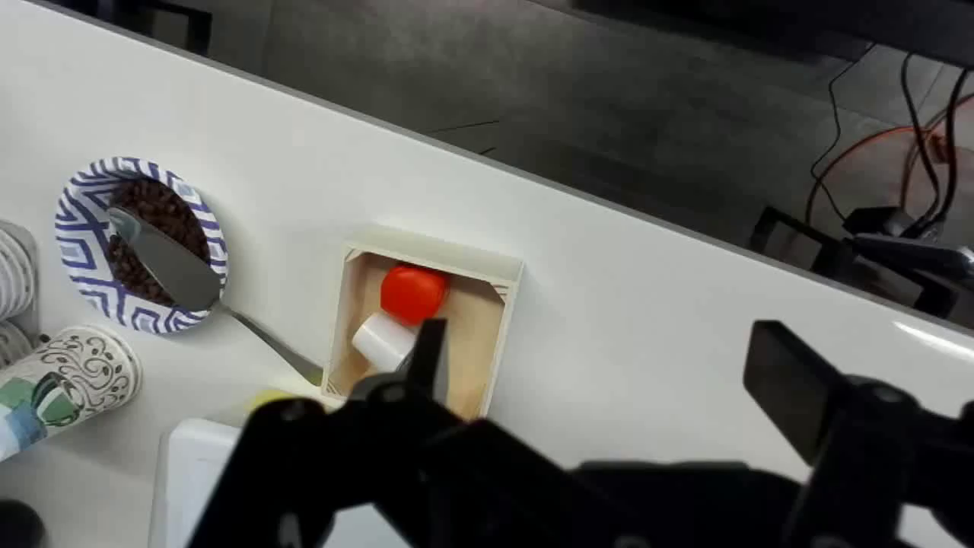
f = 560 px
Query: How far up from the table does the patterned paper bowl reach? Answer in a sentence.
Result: It's 3.9 cm tall.
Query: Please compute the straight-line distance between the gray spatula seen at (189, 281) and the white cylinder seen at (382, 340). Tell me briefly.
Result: Roughly 17.4 cm in a straight line.
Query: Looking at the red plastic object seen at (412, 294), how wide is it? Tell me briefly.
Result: Close to 4.9 cm.
